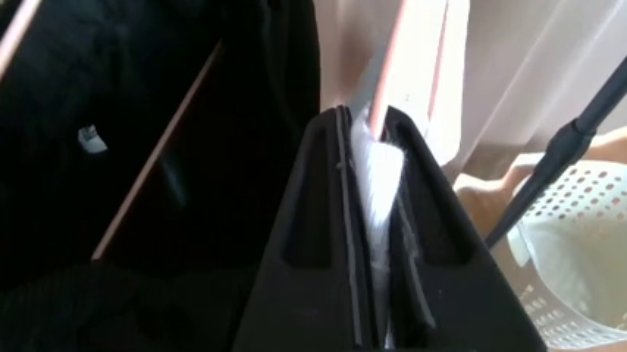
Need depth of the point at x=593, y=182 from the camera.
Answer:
The point at x=593, y=182 sits about 109.2 cm away.
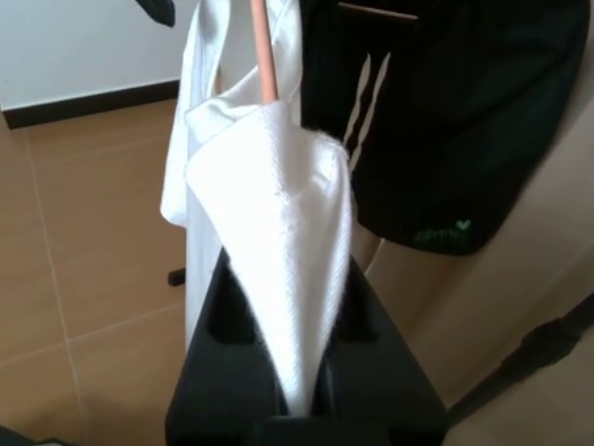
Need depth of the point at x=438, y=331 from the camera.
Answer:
The point at x=438, y=331 sits about 102.5 cm away.
